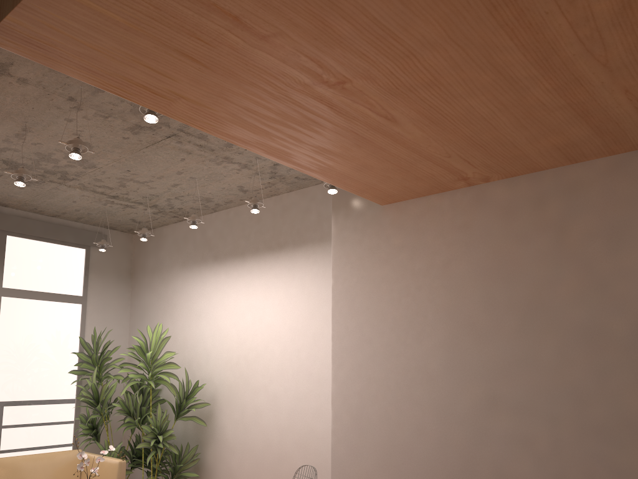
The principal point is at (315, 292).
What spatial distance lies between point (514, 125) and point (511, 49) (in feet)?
2.20

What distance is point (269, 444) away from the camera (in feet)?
17.6

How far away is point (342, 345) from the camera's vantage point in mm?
4015

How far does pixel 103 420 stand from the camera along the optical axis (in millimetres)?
6029

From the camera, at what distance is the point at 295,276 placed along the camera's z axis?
5.37 m

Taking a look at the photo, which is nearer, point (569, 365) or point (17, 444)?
point (569, 365)

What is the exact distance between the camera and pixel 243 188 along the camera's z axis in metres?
5.44

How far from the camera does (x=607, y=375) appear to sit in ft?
9.44

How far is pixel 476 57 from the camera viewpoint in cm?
205

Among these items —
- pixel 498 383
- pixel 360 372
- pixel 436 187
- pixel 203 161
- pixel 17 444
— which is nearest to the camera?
pixel 498 383

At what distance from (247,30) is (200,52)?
0.24 m

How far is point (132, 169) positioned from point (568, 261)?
12.2 feet

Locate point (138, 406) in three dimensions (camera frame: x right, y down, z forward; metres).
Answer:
(-1.81, 1.16, 5.63)

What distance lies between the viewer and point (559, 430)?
9.83ft

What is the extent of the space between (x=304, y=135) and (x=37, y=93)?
79.3 inches

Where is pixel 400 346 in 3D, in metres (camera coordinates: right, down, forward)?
(0.57, 0.36, 3.70)

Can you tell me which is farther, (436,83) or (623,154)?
(623,154)

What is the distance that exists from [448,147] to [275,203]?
301cm

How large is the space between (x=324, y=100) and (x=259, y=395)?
3.69 metres

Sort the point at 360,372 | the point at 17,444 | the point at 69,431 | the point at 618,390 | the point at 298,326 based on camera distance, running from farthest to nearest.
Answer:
the point at 69,431, the point at 17,444, the point at 298,326, the point at 360,372, the point at 618,390

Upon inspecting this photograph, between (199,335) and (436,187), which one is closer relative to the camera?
(436,187)

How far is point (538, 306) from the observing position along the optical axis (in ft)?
10.3

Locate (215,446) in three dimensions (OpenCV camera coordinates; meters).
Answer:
(-1.06, 1.64, 5.86)
